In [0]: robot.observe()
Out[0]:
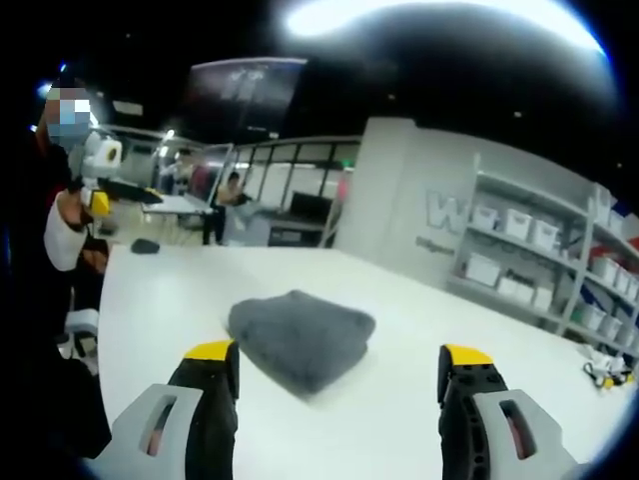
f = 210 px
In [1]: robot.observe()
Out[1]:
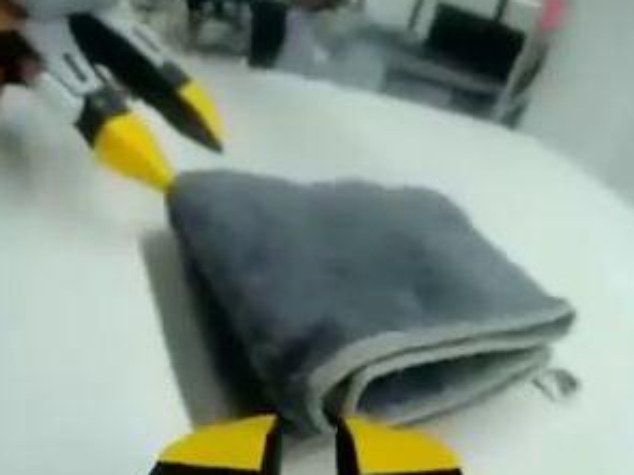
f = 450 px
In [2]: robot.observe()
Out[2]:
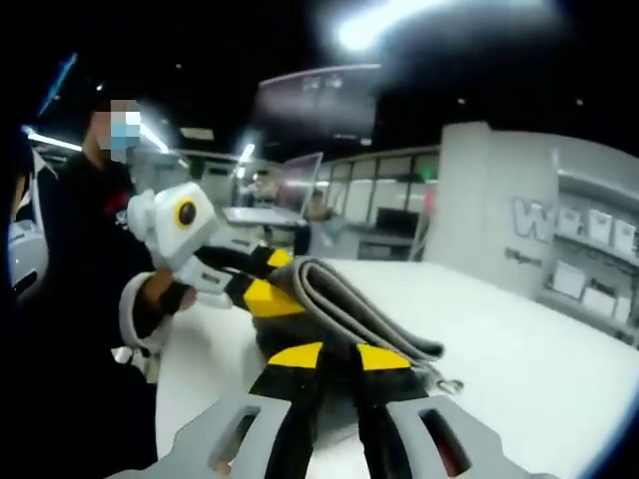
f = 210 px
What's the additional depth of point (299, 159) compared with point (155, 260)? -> Point (299, 159) is farther from the camera than point (155, 260) by 649 mm.
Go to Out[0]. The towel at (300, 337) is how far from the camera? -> The z-distance from the camera to the towel at (300, 337) is 270 mm.
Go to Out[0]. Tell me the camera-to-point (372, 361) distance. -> Point (372, 361) appears at a camera distance of 328 mm.
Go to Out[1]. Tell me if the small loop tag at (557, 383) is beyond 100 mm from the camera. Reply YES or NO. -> YES.
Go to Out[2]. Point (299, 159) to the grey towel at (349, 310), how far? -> The estimated distance from the grey towel at (349, 310) to point (299, 159) is 784 mm.
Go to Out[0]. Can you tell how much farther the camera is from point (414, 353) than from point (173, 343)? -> The extra depth of point (414, 353) over point (173, 343) is 156 mm.
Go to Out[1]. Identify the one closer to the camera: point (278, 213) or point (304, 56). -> Comparing point (278, 213) and point (304, 56), the smaller distance from the camera belongs to point (278, 213).
